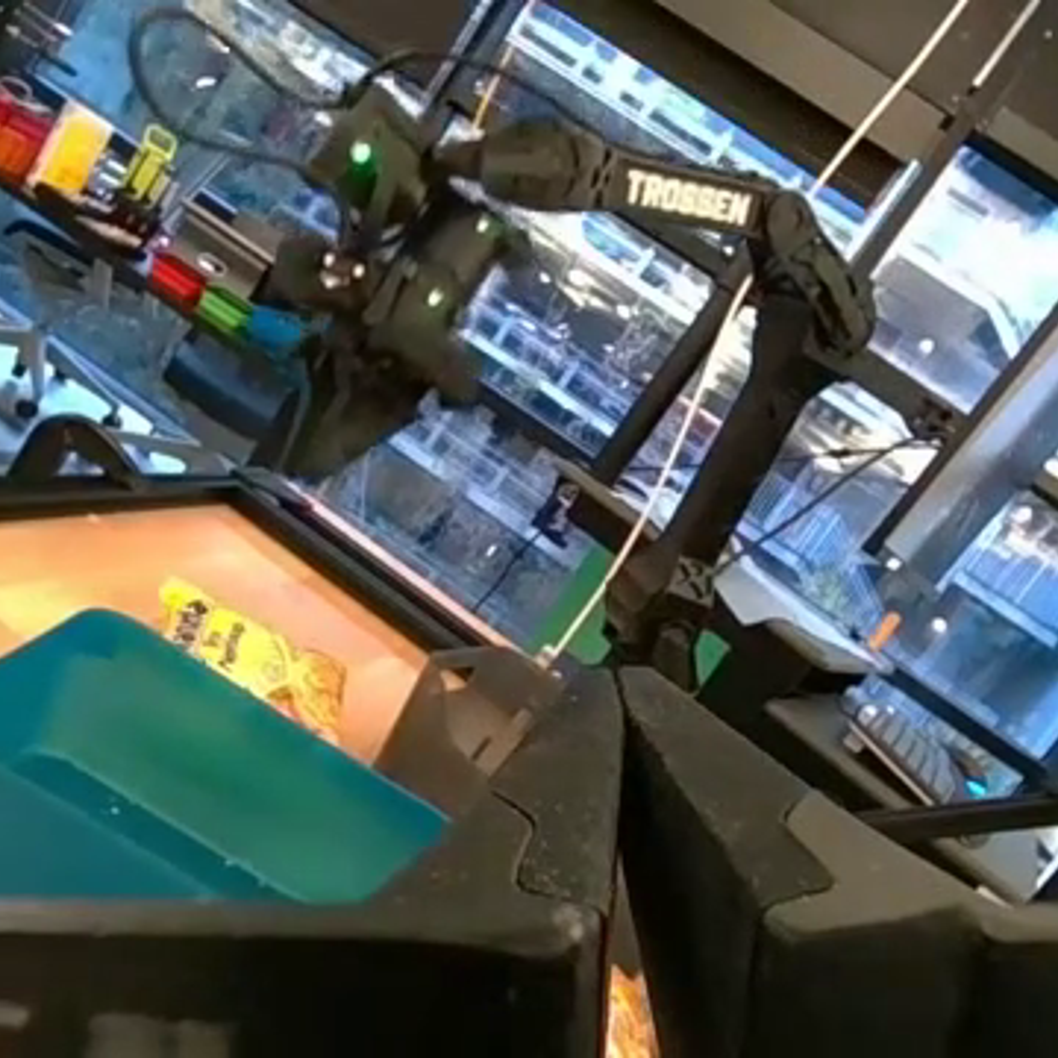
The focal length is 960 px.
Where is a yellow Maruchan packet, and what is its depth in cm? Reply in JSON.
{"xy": [286, 674], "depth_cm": 50.3}
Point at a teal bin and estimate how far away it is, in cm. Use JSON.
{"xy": [110, 780], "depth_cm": 40.0}
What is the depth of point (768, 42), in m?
3.019
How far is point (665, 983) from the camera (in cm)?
8.2
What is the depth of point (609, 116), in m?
3.186
